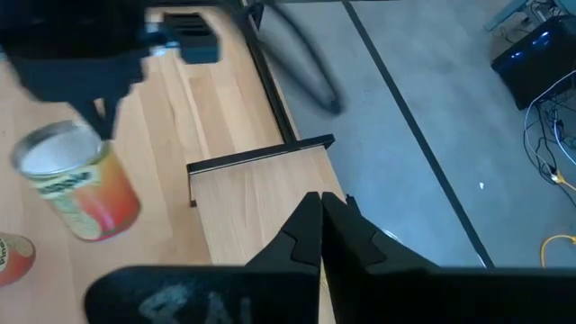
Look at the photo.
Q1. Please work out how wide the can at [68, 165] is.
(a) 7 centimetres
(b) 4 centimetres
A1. (a) 7 centimetres

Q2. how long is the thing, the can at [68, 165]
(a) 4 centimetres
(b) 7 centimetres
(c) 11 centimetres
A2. (c) 11 centimetres

